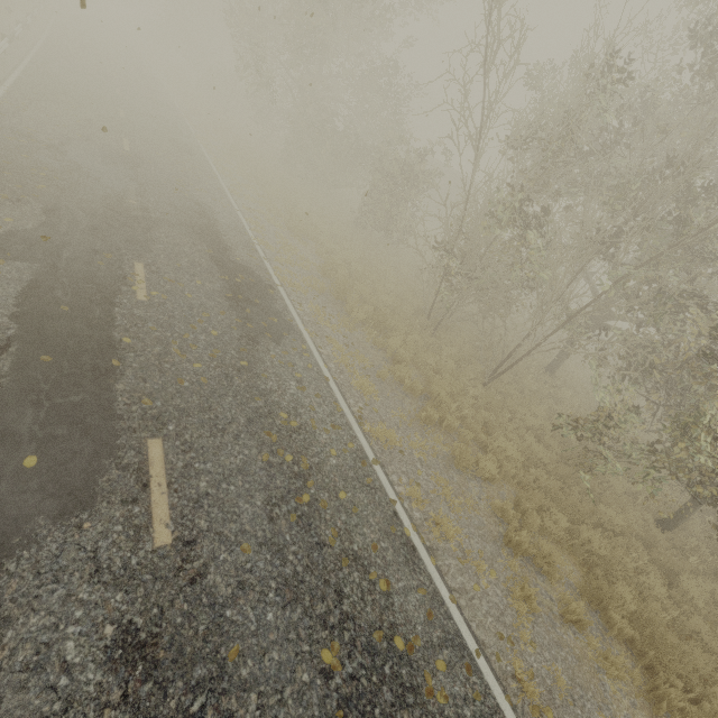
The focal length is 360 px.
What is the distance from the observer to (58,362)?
17.3 ft

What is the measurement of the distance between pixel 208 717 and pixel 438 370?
9.38 meters

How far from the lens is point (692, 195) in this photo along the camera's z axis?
29.2 ft

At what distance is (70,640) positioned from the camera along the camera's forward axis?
318cm

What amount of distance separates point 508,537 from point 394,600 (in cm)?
313

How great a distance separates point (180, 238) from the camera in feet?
32.5

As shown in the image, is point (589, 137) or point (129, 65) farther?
point (129, 65)

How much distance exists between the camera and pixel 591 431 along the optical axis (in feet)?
29.7

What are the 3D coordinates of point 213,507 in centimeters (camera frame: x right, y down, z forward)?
(-188, 192, 464)

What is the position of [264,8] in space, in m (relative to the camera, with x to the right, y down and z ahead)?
(-5.45, -20.16, 20.64)

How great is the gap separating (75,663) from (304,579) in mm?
2248

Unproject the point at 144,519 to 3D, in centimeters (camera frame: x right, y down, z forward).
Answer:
(-249, 187, 417)

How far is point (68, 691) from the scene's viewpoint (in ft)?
9.71

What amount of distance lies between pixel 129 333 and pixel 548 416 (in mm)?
11722

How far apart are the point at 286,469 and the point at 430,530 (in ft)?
9.19

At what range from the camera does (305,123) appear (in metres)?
21.4

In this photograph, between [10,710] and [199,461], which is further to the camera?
[199,461]

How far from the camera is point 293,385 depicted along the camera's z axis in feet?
24.1

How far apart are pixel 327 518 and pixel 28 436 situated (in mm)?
3907

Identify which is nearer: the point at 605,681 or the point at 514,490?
the point at 605,681

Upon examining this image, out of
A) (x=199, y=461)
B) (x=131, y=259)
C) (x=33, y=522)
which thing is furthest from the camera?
(x=131, y=259)

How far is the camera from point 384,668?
13.6 ft

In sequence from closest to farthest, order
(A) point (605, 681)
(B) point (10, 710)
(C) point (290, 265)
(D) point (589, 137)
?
(B) point (10, 710) < (A) point (605, 681) < (C) point (290, 265) < (D) point (589, 137)
